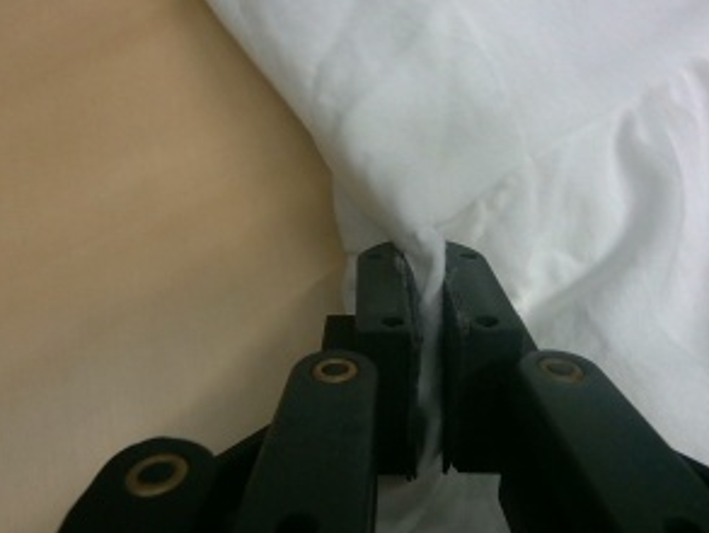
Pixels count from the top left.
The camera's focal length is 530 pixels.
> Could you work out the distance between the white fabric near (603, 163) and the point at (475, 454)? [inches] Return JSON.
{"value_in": 3.9}
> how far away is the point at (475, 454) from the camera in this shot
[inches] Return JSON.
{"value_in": 3.1}
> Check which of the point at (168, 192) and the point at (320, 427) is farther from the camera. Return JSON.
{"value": "point at (168, 192)"}
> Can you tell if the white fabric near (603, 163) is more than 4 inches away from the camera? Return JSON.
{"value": true}
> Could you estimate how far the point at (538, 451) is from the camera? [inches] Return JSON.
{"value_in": 2.5}
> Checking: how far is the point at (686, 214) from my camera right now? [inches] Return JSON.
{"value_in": 5.5}
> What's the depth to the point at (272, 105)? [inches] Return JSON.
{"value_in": 5.7}
